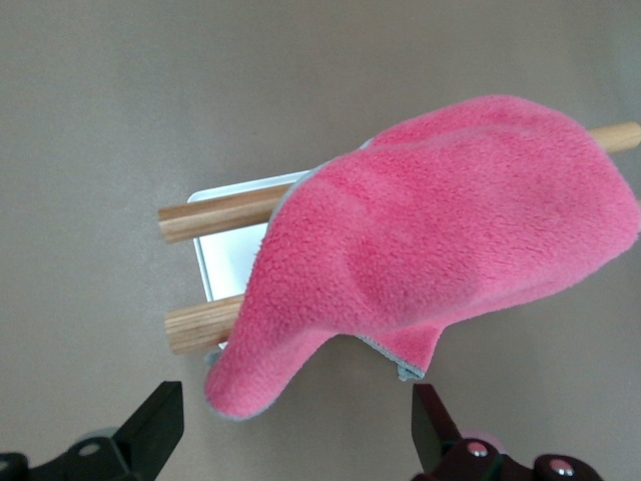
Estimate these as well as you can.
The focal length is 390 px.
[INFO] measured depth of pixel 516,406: 284 millimetres
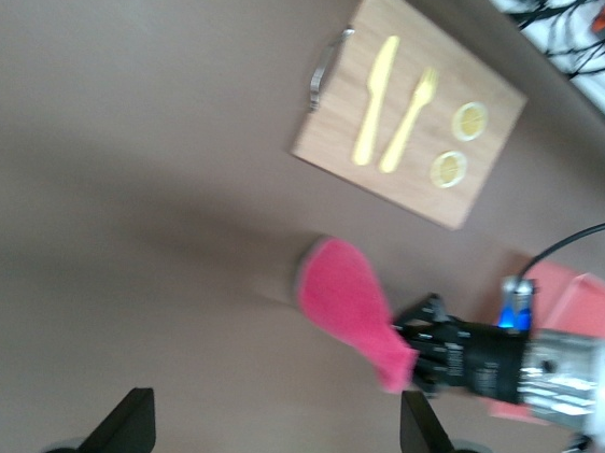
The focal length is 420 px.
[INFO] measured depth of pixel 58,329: 529 millimetres
